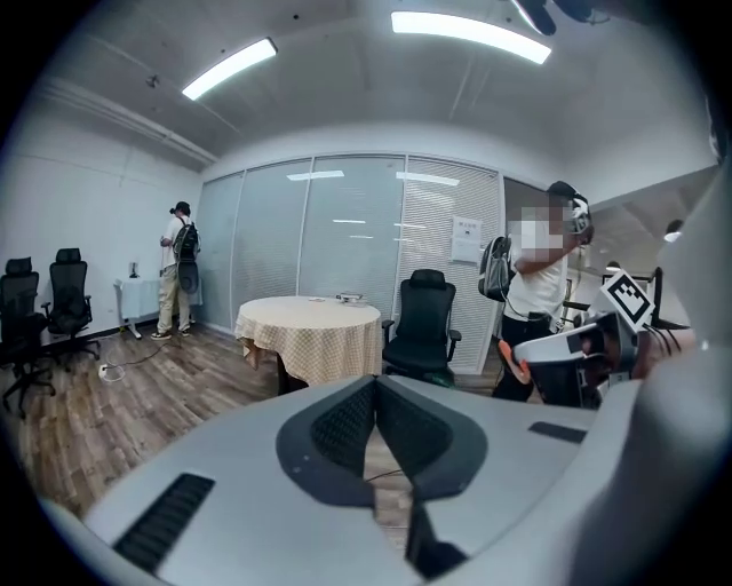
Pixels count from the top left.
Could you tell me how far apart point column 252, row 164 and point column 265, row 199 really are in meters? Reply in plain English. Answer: About 0.67 m, straight-line.
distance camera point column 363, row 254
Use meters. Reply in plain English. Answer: Approximately 1.77 m.
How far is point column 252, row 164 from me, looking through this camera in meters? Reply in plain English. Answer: 1.78 m or so.
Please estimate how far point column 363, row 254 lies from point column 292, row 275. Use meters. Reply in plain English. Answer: They're about 0.85 m apart.
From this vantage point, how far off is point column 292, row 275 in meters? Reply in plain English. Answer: It's 1.89 m away.
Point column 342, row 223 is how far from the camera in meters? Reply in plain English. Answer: It's roughly 1.76 m from the lens.
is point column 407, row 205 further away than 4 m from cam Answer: No
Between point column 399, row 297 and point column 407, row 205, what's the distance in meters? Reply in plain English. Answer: Approximately 0.96 m.
